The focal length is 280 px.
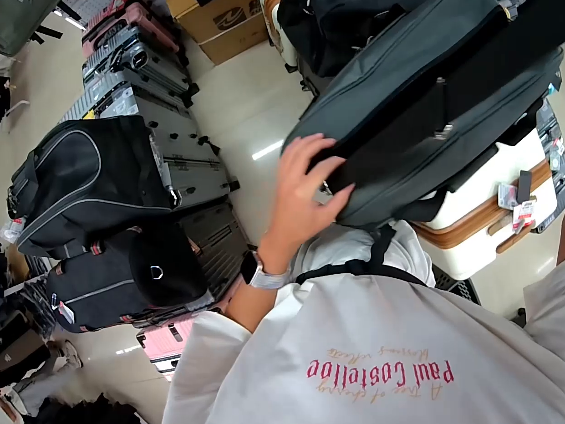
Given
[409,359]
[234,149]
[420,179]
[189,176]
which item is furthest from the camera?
[234,149]

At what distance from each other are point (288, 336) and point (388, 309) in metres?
0.120

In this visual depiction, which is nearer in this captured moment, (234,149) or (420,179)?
(420,179)

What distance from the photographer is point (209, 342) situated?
1.077ft

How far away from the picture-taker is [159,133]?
0.822 metres

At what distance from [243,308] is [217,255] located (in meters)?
0.602

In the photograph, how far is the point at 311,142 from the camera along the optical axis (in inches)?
13.85

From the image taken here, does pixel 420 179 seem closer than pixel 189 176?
Yes

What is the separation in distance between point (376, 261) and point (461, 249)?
1.372ft

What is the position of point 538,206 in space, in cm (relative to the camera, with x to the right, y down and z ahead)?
(74.8, 0.6, 57.2)

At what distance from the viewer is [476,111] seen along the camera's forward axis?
0.858ft

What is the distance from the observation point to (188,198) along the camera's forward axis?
0.839 m

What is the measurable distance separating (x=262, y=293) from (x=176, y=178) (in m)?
0.536

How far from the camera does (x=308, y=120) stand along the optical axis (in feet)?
1.254

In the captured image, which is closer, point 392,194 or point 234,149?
point 392,194

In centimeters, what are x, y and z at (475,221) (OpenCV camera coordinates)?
(49.4, 3.4, 60.1)

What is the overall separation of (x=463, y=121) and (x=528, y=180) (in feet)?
1.791

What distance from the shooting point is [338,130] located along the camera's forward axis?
13.86 inches

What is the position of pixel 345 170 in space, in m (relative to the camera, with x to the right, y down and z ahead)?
(0.077, -0.050, 0.335)

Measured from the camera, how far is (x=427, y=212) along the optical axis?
37.5cm

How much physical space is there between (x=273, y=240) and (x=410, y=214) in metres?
0.197

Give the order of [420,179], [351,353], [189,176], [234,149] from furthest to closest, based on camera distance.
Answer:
[234,149]
[189,176]
[420,179]
[351,353]

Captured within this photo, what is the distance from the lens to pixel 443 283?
93.0 centimetres
